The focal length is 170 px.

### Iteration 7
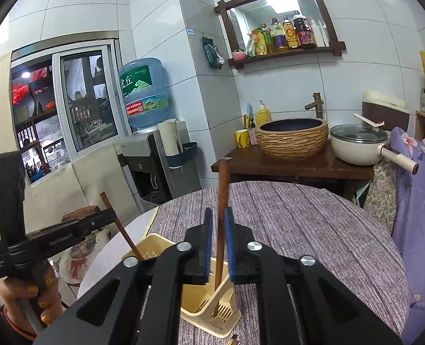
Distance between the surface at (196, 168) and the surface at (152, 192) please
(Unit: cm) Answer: 33.9
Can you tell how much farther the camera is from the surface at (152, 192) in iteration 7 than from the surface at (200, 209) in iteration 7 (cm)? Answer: 54.8

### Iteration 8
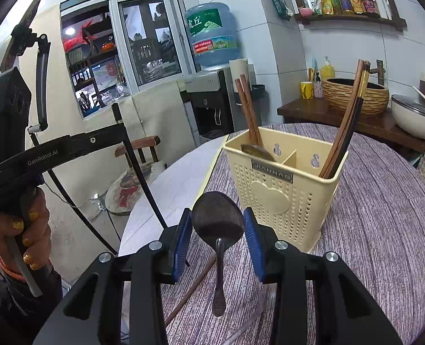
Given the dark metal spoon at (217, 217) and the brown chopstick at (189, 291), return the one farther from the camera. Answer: brown chopstick
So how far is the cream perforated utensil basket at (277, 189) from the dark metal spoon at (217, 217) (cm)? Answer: 9.7
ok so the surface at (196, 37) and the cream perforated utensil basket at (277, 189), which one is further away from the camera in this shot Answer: surface at (196, 37)
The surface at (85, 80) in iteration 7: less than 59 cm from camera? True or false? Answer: false
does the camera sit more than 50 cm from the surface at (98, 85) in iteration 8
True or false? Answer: true
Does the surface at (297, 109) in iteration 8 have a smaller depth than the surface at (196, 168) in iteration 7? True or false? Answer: true
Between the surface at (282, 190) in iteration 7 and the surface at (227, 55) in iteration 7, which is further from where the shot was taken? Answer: surface at (227, 55) in iteration 7
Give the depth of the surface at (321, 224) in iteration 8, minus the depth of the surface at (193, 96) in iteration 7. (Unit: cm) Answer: -68.4
